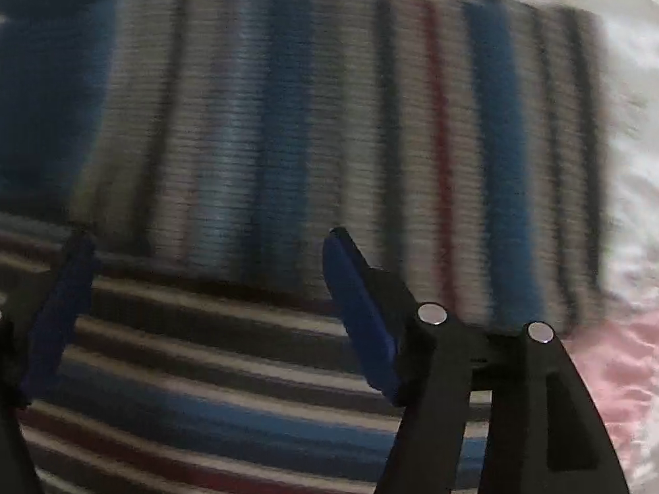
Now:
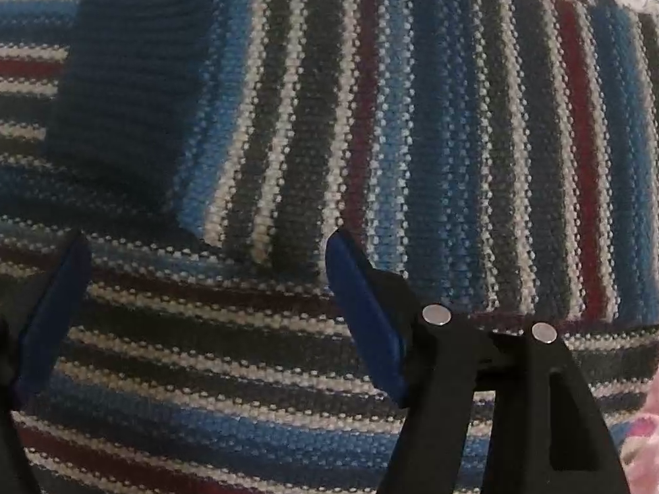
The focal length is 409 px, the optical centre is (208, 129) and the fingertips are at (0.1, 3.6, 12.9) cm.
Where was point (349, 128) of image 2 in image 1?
[211, 134]
